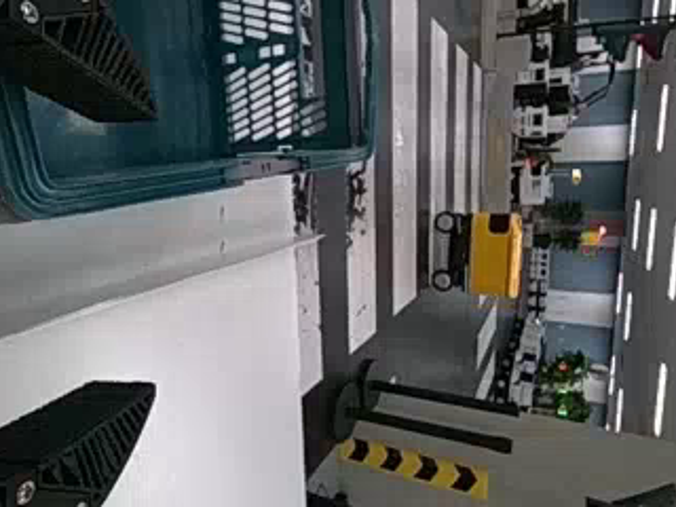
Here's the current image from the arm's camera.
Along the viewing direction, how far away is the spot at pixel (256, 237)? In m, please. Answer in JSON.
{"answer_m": 0.514}
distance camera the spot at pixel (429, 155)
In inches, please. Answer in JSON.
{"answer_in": 153.5}
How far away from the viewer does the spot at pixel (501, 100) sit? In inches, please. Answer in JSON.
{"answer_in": 267.9}
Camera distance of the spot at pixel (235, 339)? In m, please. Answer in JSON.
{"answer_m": 0.490}
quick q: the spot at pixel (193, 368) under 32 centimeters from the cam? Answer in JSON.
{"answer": false}
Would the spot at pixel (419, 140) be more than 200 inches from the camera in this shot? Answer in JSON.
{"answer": false}
